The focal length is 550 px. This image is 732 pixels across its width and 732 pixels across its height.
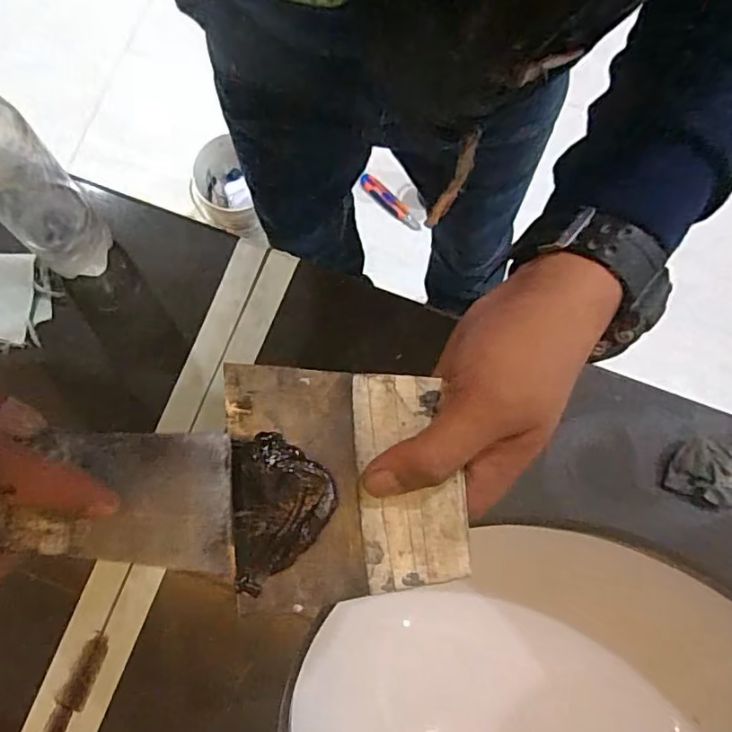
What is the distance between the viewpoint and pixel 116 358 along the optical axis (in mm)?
448

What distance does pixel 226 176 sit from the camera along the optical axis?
124.0 centimetres

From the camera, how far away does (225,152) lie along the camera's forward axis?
1.249m

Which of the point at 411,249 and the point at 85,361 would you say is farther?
the point at 411,249

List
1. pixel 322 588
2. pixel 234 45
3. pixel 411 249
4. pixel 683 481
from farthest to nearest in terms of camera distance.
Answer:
1. pixel 411 249
2. pixel 234 45
3. pixel 683 481
4. pixel 322 588

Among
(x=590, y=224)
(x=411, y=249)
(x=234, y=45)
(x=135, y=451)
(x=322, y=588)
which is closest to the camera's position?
(x=135, y=451)

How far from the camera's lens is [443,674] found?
1.839 ft

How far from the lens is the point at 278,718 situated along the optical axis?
36.1 cm

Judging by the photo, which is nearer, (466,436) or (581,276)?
(466,436)

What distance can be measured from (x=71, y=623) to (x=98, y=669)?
1.53 inches

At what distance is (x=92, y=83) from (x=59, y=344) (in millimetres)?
1309

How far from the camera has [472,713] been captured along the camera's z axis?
543 mm

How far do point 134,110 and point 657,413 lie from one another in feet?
4.961

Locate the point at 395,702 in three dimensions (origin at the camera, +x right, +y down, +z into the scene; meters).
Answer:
(0.032, 0.357, 0.537)

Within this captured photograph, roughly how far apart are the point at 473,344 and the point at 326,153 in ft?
1.669

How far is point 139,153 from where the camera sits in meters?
1.497

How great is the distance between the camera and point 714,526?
0.413 meters

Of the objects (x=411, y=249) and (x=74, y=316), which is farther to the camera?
(x=411, y=249)

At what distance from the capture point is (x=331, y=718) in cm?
50.6

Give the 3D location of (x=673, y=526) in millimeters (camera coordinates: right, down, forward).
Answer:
(228, 122, 411)

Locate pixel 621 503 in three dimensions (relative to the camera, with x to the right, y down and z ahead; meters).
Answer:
(0.197, 0.109, 0.425)

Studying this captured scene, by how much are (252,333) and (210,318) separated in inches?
1.42

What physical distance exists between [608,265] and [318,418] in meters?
0.137
